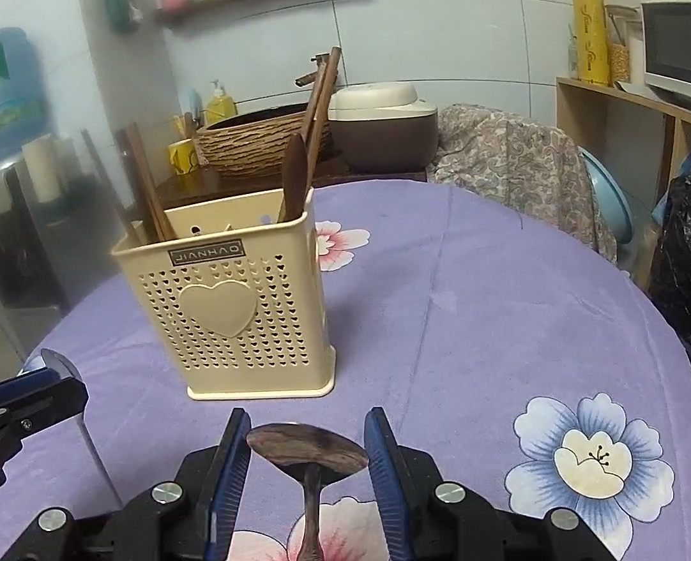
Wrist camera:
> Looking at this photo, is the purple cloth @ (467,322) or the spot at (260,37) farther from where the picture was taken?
spot at (260,37)
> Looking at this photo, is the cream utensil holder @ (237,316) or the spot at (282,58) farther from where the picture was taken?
spot at (282,58)
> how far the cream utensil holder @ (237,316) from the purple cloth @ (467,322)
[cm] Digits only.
22.0
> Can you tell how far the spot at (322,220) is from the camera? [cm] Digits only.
61.2
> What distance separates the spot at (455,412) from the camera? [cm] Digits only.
28.3
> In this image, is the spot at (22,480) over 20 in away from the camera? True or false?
false
